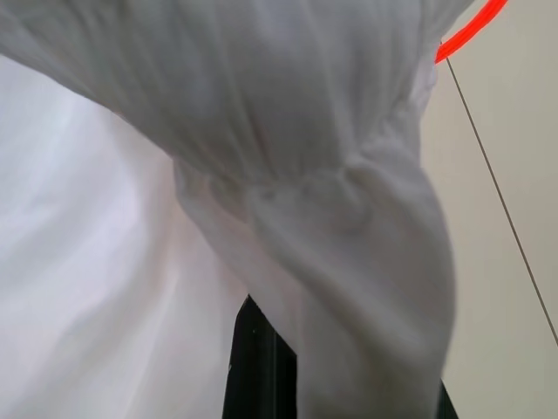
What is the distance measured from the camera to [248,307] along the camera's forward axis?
0.244 ft

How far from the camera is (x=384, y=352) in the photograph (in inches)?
3.02

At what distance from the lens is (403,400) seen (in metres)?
0.068

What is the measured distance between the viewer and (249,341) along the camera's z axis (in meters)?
0.065

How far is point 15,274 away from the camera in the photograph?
0.387ft

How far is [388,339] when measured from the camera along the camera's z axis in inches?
3.15

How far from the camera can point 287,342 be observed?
72 millimetres

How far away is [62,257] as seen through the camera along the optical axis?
0.126 m
